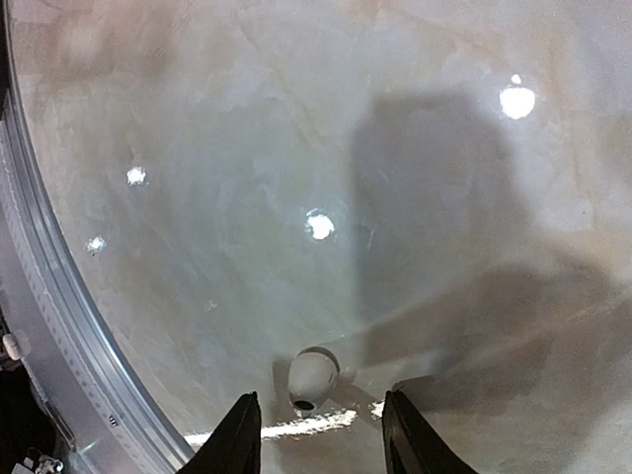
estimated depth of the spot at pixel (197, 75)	3.8 in.
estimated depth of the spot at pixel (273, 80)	3.4 in.
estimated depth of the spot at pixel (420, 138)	2.9 in.
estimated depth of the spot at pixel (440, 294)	3.2 in.
